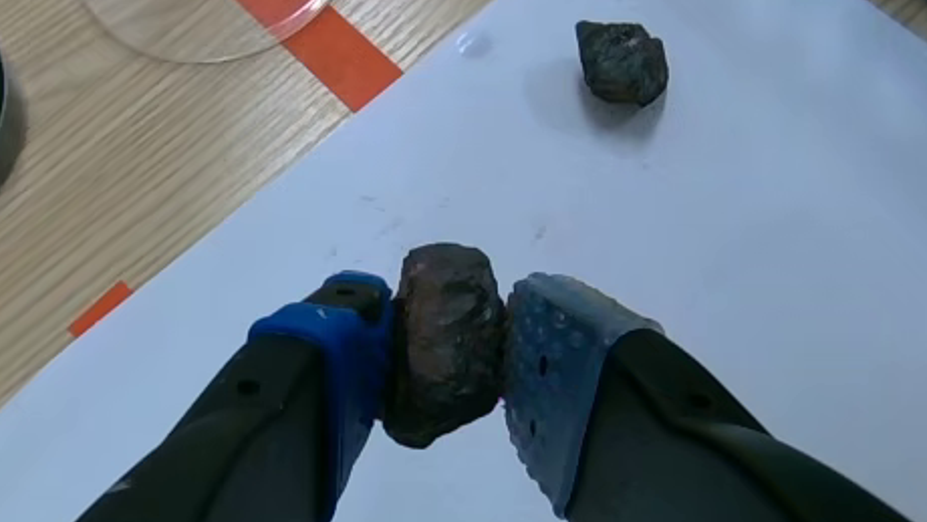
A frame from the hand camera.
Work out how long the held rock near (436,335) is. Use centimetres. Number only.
3.1
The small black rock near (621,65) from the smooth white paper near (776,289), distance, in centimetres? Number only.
7.2
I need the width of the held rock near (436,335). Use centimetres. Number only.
1.8
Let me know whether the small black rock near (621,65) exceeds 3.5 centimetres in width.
No
